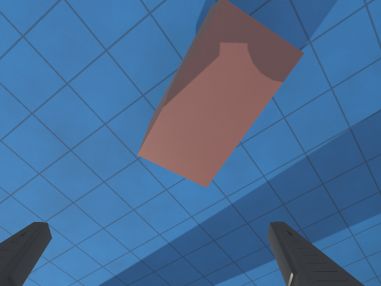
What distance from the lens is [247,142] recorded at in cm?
18.6

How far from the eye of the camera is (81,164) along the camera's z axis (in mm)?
192

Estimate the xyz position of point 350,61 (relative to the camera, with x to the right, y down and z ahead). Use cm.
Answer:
(10.5, -5.3, 16.1)

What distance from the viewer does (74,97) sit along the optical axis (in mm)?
169

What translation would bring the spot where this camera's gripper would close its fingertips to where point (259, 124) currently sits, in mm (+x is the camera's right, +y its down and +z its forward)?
(63, -52, 69)

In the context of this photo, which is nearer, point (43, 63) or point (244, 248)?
point (43, 63)

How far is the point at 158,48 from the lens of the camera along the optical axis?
0.513 ft

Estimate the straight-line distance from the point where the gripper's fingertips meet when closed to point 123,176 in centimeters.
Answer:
9.7

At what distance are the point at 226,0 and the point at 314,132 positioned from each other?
0.124 meters

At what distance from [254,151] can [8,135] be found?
7.21 inches

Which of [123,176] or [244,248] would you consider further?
[244,248]

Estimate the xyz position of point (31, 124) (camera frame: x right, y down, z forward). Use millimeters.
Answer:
(-115, -13, 177)

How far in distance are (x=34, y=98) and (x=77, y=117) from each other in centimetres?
3.0

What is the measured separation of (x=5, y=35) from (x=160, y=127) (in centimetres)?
11.8

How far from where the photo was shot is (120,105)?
172mm

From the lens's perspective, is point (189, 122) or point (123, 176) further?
point (123, 176)

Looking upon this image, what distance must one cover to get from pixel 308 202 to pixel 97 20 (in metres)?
0.210

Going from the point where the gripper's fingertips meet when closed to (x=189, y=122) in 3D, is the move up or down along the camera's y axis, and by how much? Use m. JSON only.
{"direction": "up", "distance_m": 0.049}

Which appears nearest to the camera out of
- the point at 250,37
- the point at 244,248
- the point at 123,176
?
the point at 250,37

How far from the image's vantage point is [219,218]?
21.8cm

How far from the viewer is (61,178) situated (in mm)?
198

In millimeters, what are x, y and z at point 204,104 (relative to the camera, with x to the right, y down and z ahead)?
(7, -18, 118)

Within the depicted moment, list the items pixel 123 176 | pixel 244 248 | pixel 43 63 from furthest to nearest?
1. pixel 244 248
2. pixel 123 176
3. pixel 43 63

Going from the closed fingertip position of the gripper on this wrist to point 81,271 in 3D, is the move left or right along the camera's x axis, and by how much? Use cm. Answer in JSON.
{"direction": "left", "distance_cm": 9.5}

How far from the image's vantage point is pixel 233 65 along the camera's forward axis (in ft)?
0.363

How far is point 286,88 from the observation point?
0.168m

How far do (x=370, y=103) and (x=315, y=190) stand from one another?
0.078 m
